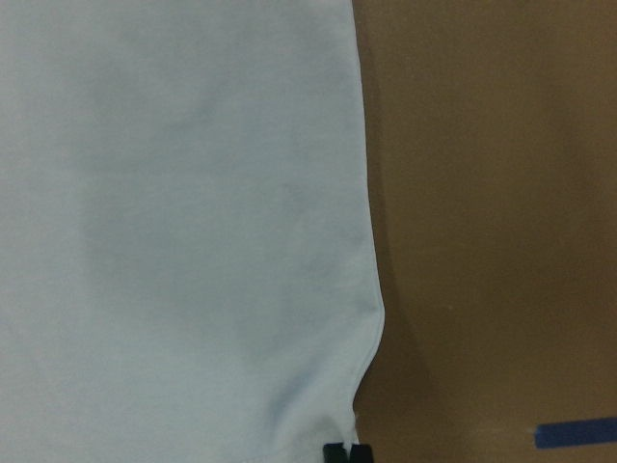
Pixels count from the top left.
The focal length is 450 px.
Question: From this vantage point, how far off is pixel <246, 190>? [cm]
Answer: 18.4 centimeters

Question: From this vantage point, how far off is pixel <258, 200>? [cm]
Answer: 18.4 centimeters

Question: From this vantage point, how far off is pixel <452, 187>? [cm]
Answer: 18.1 centimeters

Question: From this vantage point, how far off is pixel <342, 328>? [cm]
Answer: 18.2 centimeters

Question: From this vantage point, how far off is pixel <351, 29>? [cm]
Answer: 18.2 centimeters

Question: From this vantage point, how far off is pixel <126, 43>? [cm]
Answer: 18.7 centimeters

